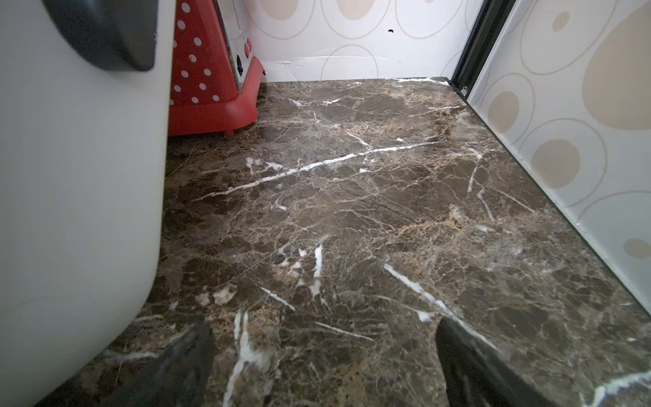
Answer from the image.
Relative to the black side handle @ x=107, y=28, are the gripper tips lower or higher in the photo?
lower
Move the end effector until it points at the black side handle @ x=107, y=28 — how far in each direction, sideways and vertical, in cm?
6.3 to the left / 10.0 up
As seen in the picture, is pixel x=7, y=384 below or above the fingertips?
below
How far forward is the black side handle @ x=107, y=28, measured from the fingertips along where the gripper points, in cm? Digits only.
1.6
